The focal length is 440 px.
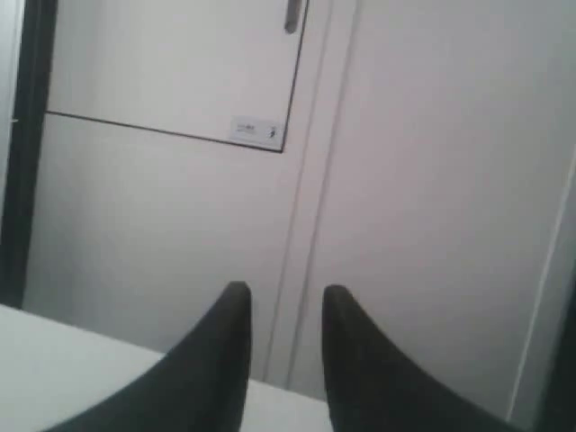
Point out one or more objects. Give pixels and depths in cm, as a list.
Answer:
- pale cabinet door (162, 72): 116.6 cm

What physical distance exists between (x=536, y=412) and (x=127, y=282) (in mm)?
1099

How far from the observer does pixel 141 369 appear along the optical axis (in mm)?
788

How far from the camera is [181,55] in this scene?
1143mm

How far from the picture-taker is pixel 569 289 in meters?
1.017

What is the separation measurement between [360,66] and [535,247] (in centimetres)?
57.9

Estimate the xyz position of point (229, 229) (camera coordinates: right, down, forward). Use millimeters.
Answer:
(-155, 88, 1188)

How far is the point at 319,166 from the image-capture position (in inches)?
43.60

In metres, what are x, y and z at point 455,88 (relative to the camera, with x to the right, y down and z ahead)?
(0.382, -0.243, 1.010)

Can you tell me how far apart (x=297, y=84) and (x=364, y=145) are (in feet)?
0.729

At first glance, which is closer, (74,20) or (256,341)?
(256,341)

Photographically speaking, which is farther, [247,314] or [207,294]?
[207,294]

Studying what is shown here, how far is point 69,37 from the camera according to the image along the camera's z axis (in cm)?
122.8

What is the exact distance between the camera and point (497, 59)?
982 millimetres

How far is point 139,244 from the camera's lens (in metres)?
1.249

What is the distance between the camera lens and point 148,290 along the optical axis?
1256 mm

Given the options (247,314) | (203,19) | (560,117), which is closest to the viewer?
(247,314)

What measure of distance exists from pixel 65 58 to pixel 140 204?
45.6 centimetres
